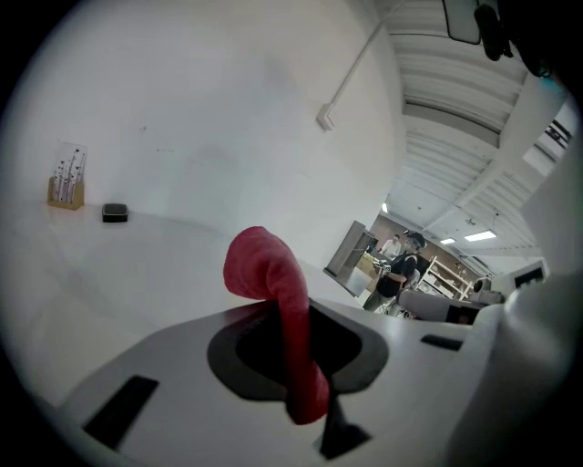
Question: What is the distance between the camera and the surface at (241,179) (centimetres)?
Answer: About 41.0cm

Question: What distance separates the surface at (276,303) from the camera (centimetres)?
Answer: About 9.4cm

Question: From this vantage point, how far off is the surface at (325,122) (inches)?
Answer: About 17.7in

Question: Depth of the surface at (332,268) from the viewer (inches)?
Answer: About 50.7in

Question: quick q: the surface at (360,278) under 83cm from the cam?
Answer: No

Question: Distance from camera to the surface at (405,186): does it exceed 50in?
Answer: Yes

